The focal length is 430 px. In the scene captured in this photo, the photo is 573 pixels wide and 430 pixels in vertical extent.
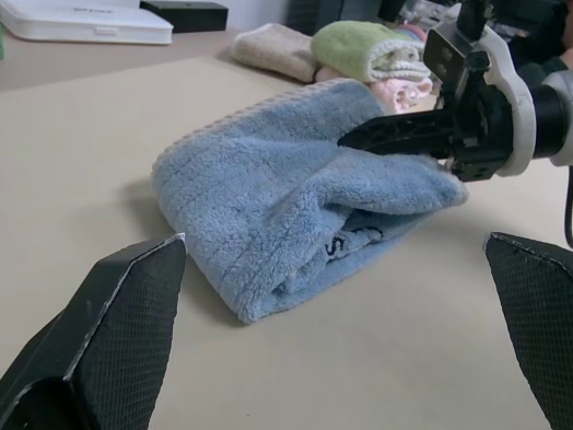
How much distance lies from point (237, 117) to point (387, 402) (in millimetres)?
178

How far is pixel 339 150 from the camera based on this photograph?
10.56 inches

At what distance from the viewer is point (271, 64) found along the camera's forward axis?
0.583 meters

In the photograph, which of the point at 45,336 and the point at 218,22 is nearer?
the point at 45,336

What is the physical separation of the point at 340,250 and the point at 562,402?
0.531ft

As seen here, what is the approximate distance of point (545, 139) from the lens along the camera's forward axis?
25.8cm

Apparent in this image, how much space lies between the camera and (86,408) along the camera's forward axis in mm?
59

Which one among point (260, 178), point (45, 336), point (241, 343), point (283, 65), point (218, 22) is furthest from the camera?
point (218, 22)

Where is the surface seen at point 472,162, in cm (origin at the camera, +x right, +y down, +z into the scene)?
(11.3, -3.2, 25.7)

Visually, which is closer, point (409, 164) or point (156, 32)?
point (409, 164)

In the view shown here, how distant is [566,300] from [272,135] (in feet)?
0.695

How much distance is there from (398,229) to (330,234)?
0.060 m

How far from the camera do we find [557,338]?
2.91 inches

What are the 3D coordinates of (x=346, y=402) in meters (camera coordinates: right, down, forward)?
(0.024, 0.076, 0.174)

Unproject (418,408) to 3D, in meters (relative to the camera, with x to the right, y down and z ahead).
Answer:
(0.056, 0.082, 0.181)

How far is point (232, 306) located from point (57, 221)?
11.3 centimetres

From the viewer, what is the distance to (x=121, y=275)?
72 millimetres

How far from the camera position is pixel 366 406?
0.175m

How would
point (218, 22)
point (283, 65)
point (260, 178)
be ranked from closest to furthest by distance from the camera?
point (260, 178), point (283, 65), point (218, 22)

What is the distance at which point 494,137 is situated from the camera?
0.251 meters

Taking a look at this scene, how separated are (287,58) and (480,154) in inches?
15.13

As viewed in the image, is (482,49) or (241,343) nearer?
(241,343)

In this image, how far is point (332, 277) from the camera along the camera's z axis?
9.27 inches
